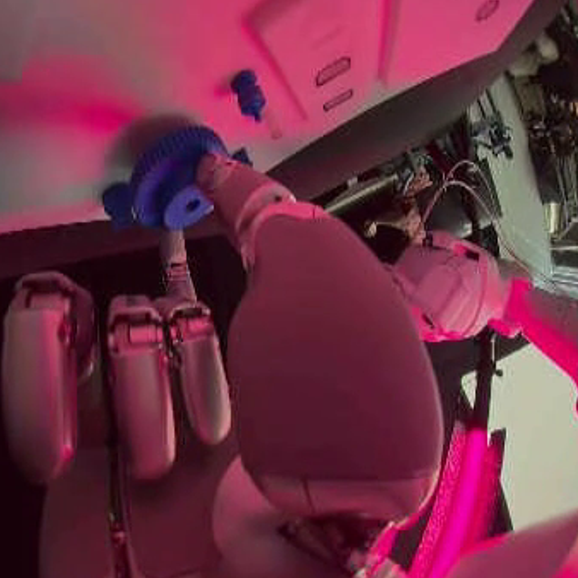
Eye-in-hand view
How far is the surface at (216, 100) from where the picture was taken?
Approx. 4.0 inches
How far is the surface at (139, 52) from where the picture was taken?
Approx. 2.0 inches
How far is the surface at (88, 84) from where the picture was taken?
Approx. 1.9 inches
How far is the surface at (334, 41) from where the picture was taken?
Approx. 3.5 inches
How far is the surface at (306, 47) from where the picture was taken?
Approx. 3.4 inches
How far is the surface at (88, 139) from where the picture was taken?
Approx. 2.7 inches
